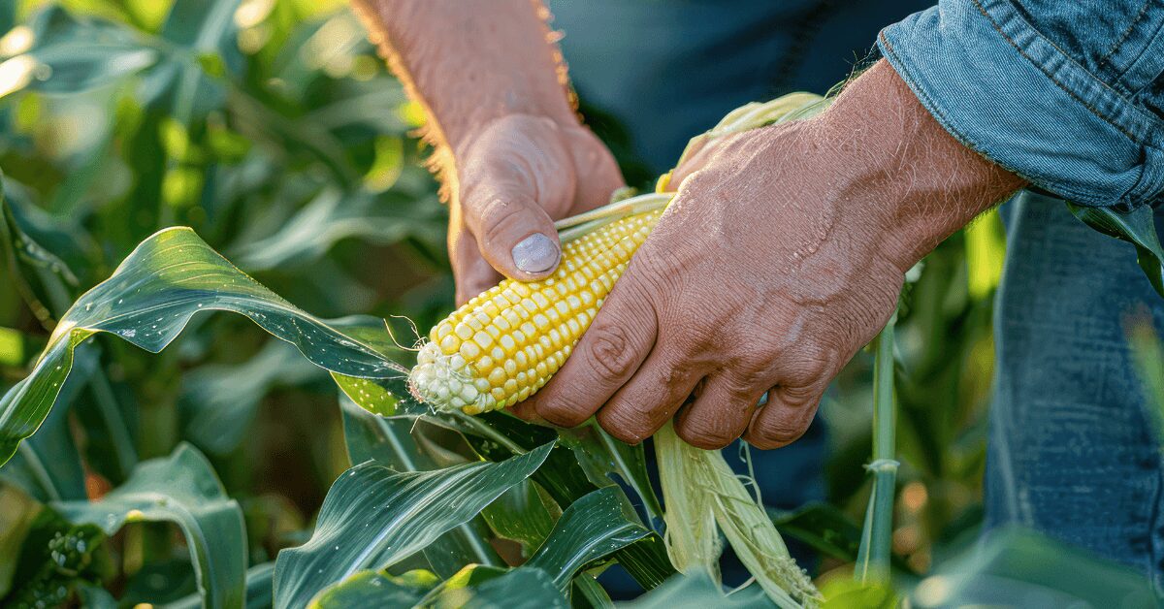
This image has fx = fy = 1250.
(1) how long is the corn cob at (559, 303)
[mm] A rough figure will do.
Solution: 190
(2) For this image, determine the depth of the corn cob at (559, 303). [mm] A rough figure will do.
Solution: 491
